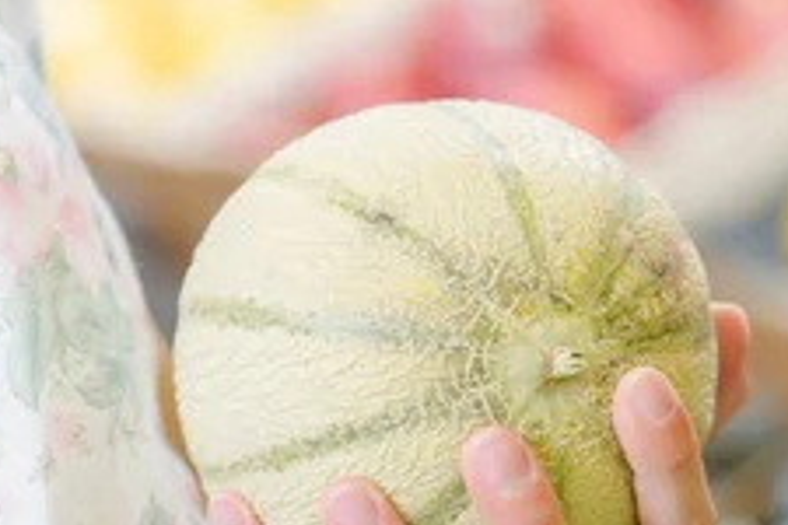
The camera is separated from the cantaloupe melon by 43 inches.
